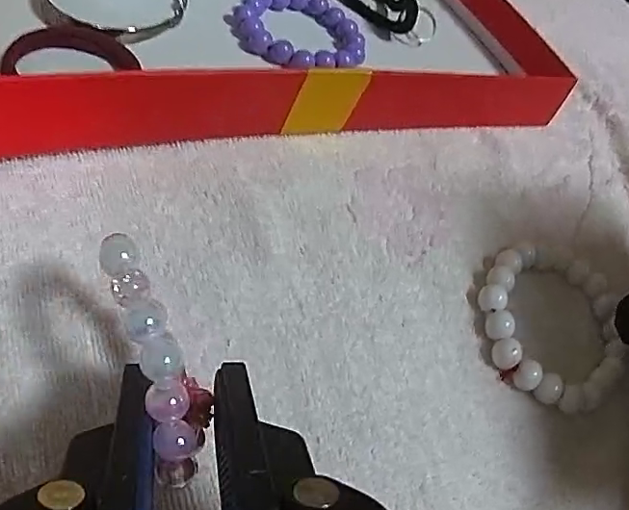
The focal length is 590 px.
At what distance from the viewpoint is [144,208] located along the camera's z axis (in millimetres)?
170

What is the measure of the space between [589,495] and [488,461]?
4.3 cm

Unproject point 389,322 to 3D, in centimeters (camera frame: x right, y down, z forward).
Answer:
(2.3, 2.0, 17.5)

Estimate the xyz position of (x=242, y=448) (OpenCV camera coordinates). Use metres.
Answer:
(-0.011, 0.031, 0.092)

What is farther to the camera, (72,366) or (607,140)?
(607,140)

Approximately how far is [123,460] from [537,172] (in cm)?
21.7

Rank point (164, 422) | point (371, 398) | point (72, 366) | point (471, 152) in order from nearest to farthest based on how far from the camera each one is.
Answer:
point (164, 422), point (72, 366), point (371, 398), point (471, 152)

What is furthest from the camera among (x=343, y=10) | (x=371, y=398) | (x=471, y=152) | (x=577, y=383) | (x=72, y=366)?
(x=343, y=10)

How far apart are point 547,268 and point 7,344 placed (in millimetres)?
183

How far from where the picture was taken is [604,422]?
0.181 meters

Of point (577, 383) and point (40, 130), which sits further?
point (577, 383)

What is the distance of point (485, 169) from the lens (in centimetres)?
23.3

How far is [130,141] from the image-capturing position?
179 mm

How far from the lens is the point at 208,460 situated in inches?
5.29

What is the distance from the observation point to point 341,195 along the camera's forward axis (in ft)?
0.648

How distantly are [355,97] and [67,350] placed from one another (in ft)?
0.418

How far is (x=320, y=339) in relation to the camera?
0.164 metres

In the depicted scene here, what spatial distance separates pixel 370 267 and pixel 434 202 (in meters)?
0.044

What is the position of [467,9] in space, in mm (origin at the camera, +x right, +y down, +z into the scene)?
(92, -134, 306)

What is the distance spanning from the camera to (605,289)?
0.702 ft

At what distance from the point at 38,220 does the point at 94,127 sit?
0.034 m

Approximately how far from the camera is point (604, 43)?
0.406 meters

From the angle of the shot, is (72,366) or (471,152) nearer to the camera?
(72,366)
